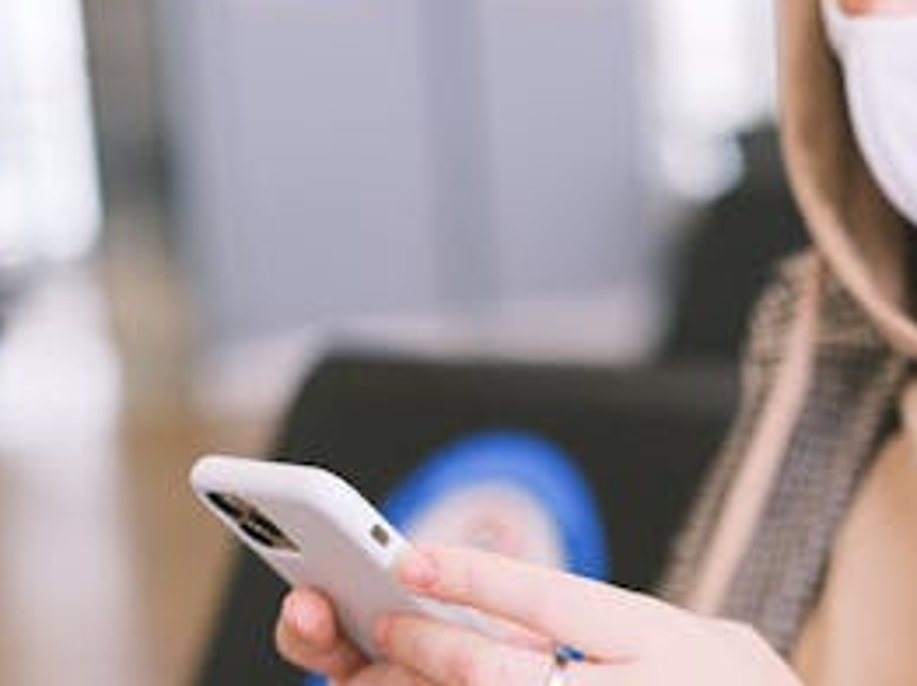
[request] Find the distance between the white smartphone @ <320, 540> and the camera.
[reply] About 46.3 inches
